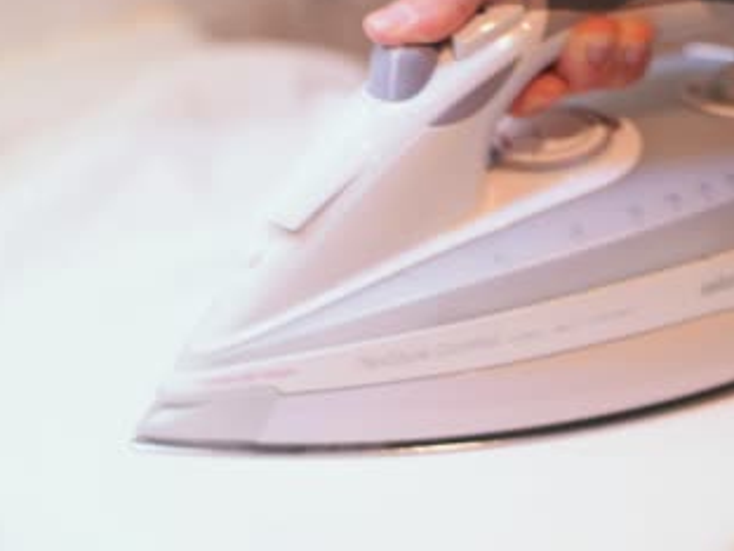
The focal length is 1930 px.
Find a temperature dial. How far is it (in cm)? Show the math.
Pixel: (554, 140)
Opposite edges: (495, 147), (617, 125)
Apparent size = sqrt((617 - 495)^2 + (147 - 125)^2) = 124 px
True size ≈ 4.5 cm
Depth = focal length * true size / apparent size = 1930 * 4.5 / 124 = 70.0 cm
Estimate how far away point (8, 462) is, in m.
0.668
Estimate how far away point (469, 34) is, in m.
0.659
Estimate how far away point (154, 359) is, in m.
0.708
